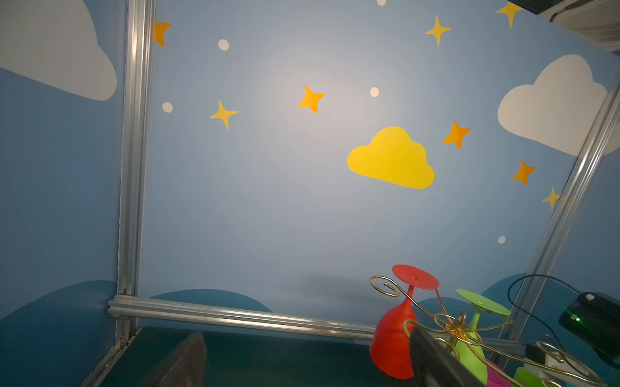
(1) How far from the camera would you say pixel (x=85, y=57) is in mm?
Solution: 371 mm
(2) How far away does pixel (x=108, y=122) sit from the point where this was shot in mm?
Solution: 427 mm
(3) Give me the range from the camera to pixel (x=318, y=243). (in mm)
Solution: 591 mm
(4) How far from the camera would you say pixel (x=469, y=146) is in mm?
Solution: 583 mm
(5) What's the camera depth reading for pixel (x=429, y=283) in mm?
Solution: 359 mm
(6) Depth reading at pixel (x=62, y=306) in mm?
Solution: 399 mm
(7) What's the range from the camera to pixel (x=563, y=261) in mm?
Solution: 648 mm
